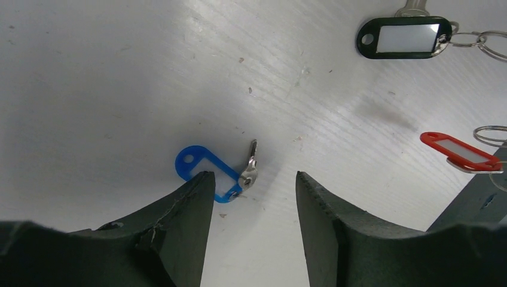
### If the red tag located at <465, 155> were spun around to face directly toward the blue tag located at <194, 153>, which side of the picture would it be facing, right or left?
left

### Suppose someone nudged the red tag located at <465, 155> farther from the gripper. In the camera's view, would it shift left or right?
right

